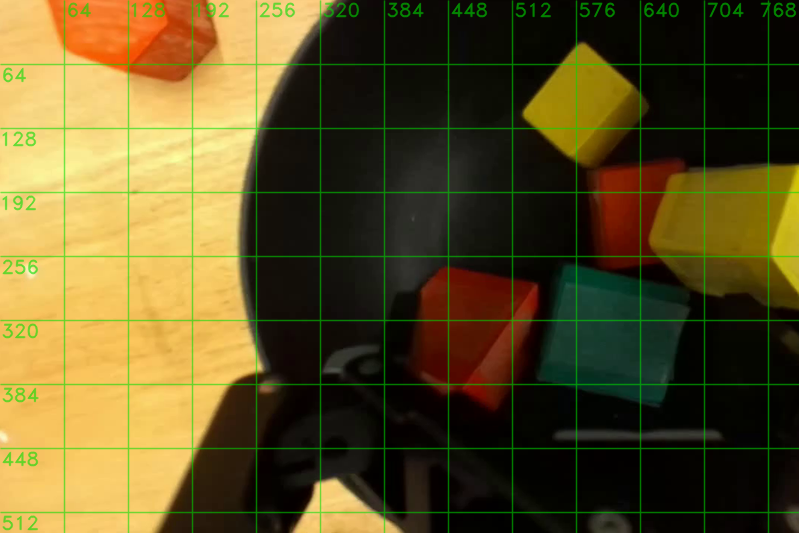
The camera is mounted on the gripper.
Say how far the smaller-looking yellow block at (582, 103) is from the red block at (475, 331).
0.077 meters
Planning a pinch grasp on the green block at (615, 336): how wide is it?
0.041 meters
